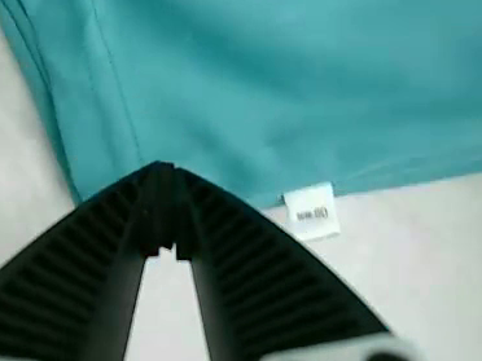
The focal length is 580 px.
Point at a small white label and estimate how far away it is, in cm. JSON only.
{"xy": [310, 214], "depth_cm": 18.1}
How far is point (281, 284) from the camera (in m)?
0.093
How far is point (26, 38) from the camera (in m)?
0.171
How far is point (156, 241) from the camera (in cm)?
11.6
